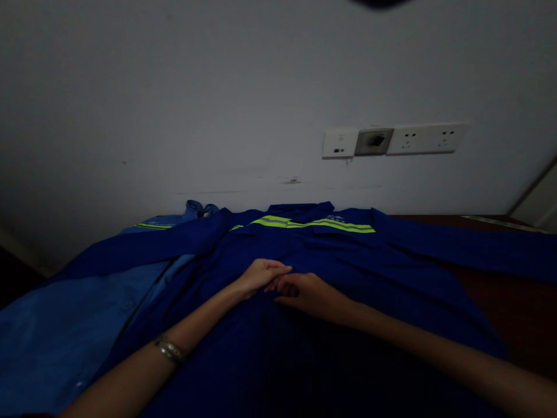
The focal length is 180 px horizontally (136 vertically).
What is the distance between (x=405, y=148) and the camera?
1.663 feet

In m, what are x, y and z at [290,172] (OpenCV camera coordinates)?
(0.036, -0.155, 0.574)

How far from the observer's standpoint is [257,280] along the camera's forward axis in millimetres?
318

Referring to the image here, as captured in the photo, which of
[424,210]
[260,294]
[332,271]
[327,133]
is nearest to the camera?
[260,294]

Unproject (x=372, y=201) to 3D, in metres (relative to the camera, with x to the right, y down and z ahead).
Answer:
(0.297, -0.032, 0.602)

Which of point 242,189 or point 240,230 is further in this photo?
point 242,189

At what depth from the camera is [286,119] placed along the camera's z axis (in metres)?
0.500

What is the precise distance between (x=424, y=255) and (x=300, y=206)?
34.8 cm

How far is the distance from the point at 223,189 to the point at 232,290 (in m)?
0.447

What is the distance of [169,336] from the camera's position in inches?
9.22

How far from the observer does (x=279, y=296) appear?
325mm

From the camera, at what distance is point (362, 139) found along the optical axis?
19.58 inches

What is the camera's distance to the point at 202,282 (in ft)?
1.139

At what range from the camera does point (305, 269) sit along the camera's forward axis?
369mm

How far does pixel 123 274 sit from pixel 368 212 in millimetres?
698

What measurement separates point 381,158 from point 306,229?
0.344m

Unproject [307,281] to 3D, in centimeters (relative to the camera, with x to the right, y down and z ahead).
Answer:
(4.3, 14.9, 28.5)

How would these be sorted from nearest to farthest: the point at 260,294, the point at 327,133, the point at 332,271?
1. the point at 260,294
2. the point at 332,271
3. the point at 327,133

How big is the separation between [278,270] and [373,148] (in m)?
0.485

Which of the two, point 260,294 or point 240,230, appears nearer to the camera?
point 260,294

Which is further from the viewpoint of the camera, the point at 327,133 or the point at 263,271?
the point at 327,133

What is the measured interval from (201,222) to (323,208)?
40.9cm

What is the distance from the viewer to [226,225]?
0.550 m
